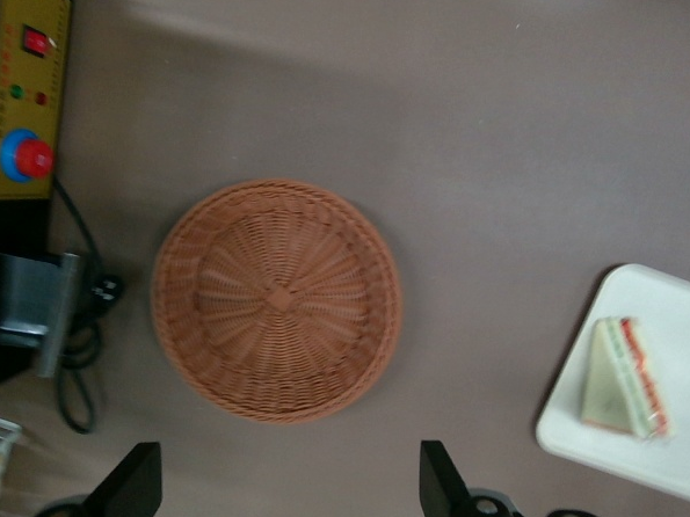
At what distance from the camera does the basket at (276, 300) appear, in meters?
0.554 m

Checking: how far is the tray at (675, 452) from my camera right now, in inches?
22.6 in

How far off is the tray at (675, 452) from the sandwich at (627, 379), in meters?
0.163 m

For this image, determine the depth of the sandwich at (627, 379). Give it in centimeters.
51.5 cm

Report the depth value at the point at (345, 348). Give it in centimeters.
56.0 cm

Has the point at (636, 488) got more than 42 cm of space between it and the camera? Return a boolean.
true

